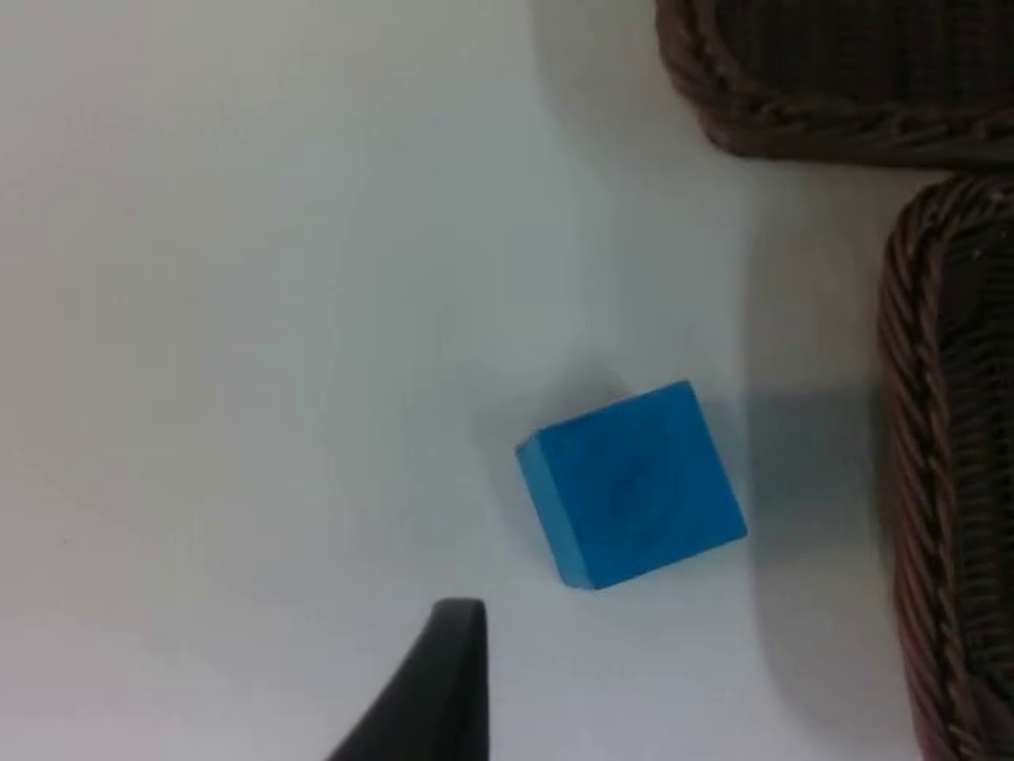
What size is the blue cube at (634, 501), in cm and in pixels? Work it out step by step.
Actual size: about 4.8 cm
Endpoints: (600, 409), (659, 566)
Apparent size = sqrt((659 - 600)^2 + (566 - 409)^2) = 168 px
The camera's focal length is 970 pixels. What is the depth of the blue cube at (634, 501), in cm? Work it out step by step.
Distance = focal length * actual size / apparent size = 970 * 4.8 / 168 = 27.7 cm
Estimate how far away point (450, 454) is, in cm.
32.2
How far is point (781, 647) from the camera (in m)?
0.111
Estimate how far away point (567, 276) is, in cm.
33.9
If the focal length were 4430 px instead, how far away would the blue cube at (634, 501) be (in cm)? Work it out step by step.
Distance = focal length * actual size / apparent size = 4430 * 4.8 / 168 = 126.6 cm
